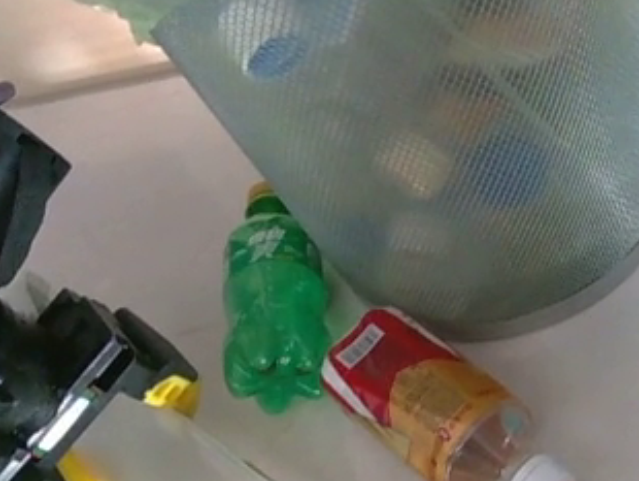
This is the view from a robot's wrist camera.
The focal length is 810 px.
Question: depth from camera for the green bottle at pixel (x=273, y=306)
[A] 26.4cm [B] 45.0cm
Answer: [B]

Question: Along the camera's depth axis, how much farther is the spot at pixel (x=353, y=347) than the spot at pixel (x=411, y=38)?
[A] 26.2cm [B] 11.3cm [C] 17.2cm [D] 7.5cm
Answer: [B]

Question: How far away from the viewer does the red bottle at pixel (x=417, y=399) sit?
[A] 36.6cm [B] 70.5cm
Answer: [A]

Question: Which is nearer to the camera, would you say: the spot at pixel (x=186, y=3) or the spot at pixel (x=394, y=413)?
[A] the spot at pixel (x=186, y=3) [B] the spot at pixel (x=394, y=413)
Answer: [A]

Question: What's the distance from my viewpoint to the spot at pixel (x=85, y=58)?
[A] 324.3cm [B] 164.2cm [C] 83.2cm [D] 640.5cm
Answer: [C]

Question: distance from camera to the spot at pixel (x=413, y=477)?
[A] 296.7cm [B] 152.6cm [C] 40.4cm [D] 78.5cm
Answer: [C]

